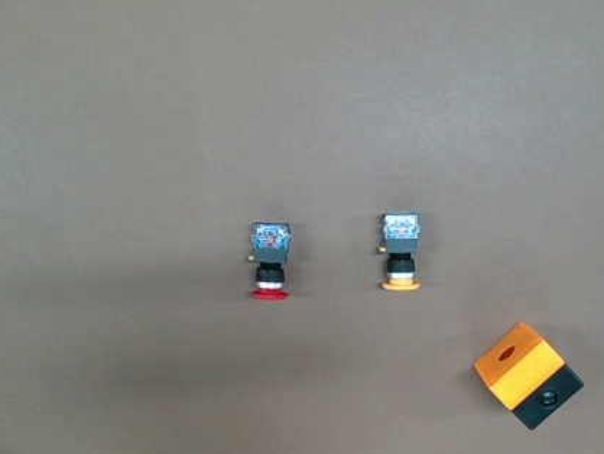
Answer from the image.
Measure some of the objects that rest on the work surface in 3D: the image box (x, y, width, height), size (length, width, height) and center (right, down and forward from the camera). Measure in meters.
yellow and black block: [474, 322, 110, 107], [0.072, 0.070, 0.078], [0.227, 0.146, 0.545] m

